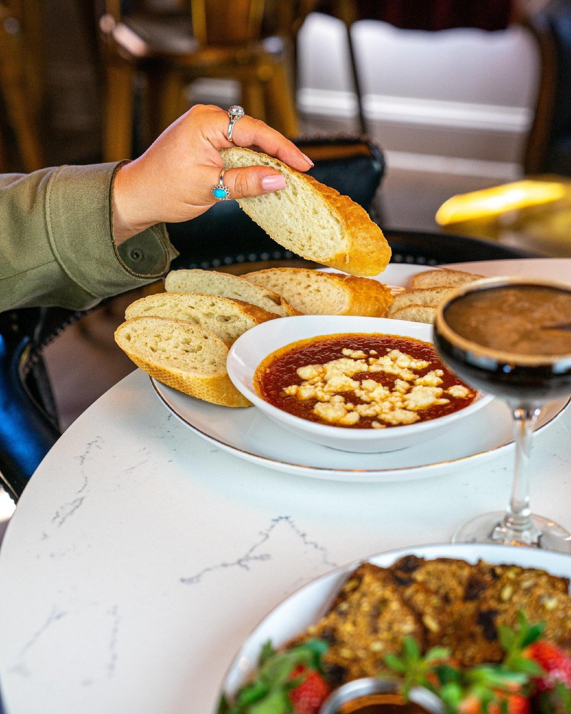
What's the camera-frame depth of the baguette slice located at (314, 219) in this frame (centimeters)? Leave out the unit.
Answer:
79.2
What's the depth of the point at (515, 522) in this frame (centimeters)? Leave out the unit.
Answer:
59.5
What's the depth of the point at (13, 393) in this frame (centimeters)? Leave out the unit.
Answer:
82.8
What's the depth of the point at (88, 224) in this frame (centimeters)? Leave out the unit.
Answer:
78.8
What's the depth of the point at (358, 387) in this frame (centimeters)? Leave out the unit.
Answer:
67.9
